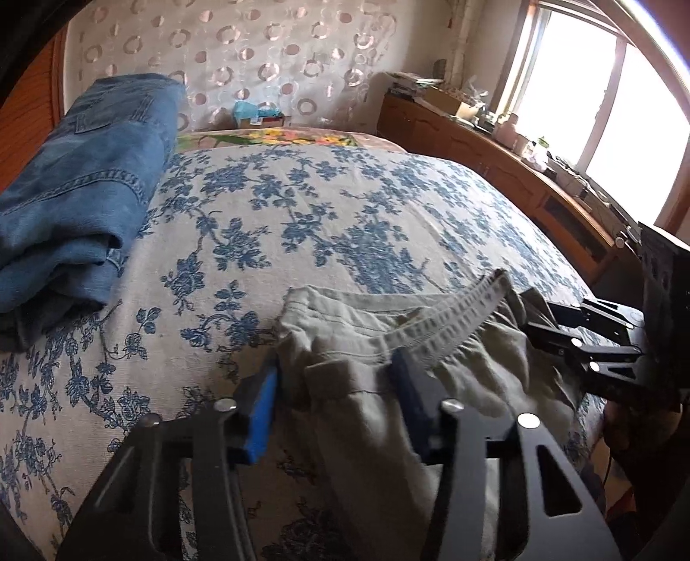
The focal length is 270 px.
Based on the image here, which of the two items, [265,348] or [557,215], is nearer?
[265,348]

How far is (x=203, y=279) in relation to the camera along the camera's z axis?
0.151 meters

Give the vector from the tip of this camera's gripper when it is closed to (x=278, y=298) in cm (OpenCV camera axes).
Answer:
(-3.5, -3.0, 2.3)

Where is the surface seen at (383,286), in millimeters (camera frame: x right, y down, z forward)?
(30, -3, 178)

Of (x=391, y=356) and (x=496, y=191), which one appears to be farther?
(x=496, y=191)

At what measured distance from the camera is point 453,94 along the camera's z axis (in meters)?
1.372

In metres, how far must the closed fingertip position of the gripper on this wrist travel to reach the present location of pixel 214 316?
0.072

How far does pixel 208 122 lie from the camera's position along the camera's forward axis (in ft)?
4.593

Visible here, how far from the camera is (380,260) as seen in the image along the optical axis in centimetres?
19.6

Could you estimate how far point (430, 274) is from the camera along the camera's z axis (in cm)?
19.7

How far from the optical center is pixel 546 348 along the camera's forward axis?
0.466 feet

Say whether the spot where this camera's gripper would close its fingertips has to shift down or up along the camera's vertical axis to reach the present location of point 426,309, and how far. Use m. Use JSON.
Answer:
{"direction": "up", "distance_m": 0.024}

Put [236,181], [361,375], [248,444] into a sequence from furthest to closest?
[236,181]
[361,375]
[248,444]

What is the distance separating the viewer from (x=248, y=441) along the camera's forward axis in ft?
0.207

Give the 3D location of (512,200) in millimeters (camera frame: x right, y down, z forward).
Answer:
(929, -485, 1142)

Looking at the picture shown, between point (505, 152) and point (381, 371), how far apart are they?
1533 millimetres

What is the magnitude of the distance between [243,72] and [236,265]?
1.865m

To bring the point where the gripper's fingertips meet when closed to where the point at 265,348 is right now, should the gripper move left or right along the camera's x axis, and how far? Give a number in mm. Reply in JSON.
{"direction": "left", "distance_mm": 38}

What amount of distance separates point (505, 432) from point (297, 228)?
0.607ft

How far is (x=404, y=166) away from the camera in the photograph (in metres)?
0.349

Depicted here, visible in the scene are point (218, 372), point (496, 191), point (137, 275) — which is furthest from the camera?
point (496, 191)

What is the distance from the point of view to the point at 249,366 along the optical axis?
123 mm

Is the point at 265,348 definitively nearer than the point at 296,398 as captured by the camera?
No

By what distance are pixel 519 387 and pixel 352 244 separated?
6.10 inches

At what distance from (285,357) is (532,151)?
5.748 ft

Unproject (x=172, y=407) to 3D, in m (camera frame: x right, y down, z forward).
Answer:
(-0.077, 0.054, 0.099)

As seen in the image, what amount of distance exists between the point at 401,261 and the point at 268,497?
0.579ft
